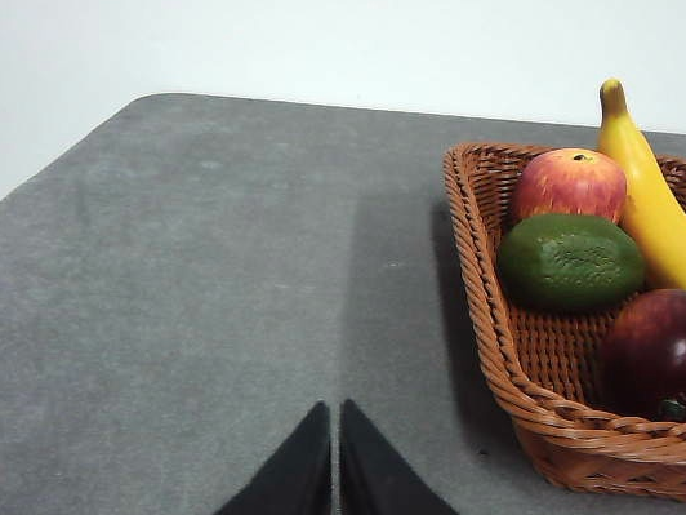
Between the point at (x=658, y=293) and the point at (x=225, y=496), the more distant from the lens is the point at (x=658, y=293).
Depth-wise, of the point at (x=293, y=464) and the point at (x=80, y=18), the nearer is the point at (x=293, y=464).
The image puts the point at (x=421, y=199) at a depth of 50.0 centimeters.
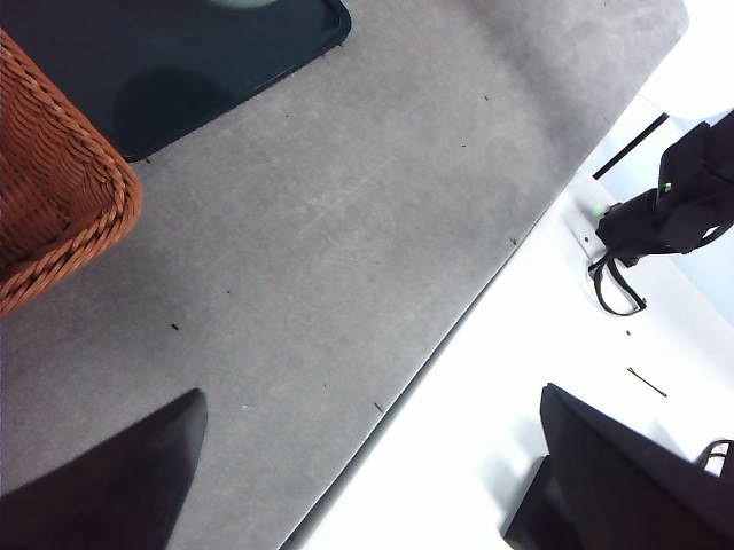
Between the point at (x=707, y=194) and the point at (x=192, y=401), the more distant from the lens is the point at (x=707, y=194).
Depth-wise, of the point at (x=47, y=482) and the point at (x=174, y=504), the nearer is the point at (x=47, y=482).
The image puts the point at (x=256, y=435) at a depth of 35.1 centimeters.
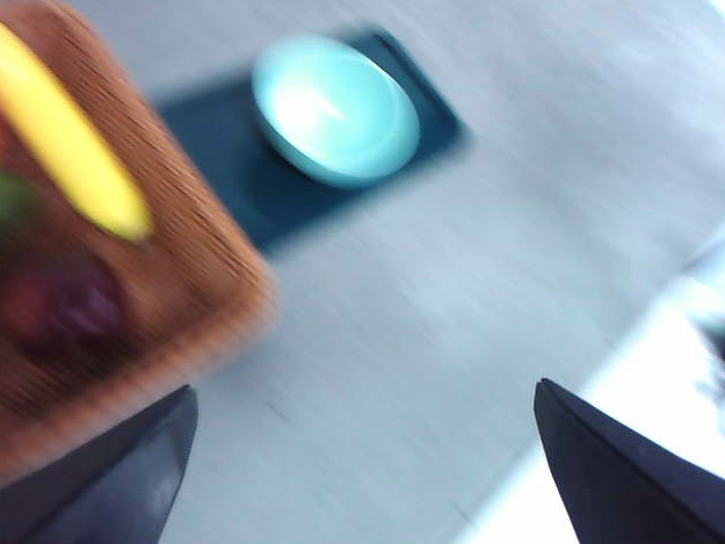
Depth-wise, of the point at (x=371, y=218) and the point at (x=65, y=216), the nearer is the point at (x=65, y=216).
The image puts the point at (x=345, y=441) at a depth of 37.9 centimeters.
